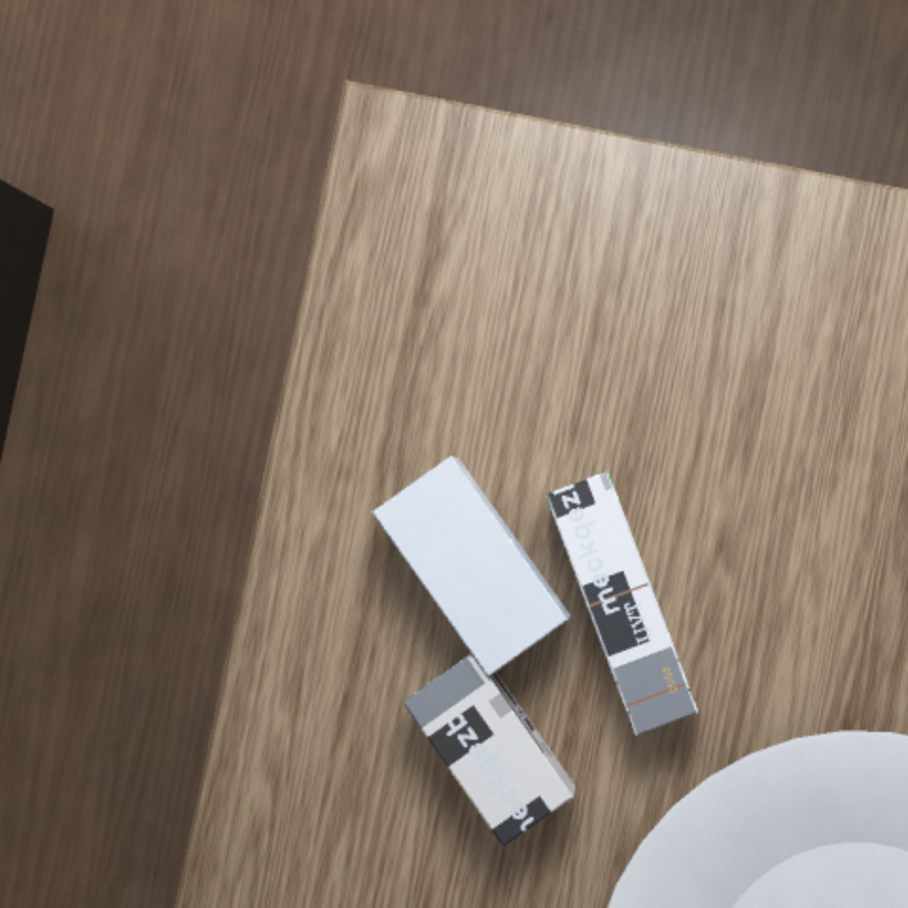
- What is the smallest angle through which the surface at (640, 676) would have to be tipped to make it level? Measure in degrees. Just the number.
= 0
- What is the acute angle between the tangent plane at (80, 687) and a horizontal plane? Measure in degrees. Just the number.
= 0
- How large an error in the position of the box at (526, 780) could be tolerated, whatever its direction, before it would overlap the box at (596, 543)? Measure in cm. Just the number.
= 3.2
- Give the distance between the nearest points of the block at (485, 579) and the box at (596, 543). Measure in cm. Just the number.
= 0.8
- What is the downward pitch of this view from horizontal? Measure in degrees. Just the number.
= 84
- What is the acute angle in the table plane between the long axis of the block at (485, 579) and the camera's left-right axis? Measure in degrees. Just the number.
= 55
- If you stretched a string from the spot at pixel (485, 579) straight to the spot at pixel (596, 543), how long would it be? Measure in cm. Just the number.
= 4.5
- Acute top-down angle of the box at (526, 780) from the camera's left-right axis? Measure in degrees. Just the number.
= 55
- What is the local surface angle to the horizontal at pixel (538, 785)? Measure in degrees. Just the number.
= 0
